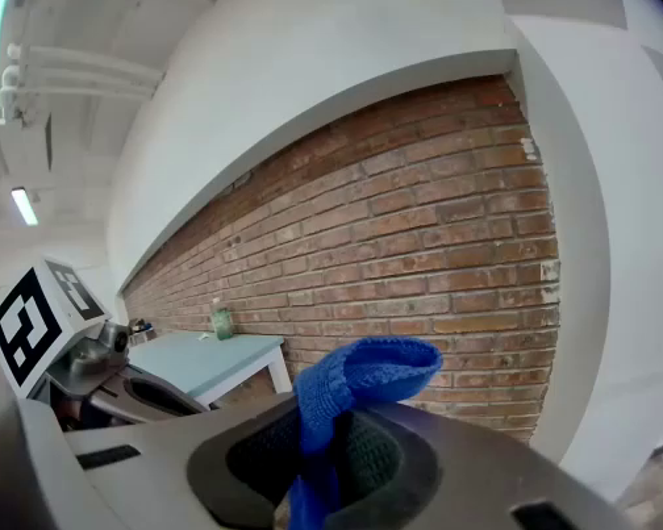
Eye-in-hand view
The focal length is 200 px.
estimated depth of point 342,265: 63 centimetres.
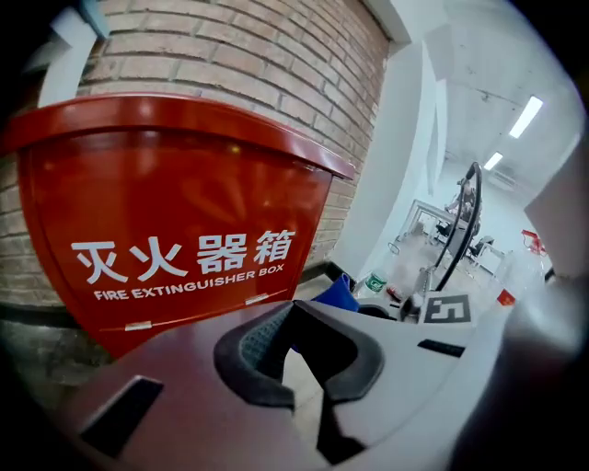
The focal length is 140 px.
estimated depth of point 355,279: 69 centimetres.
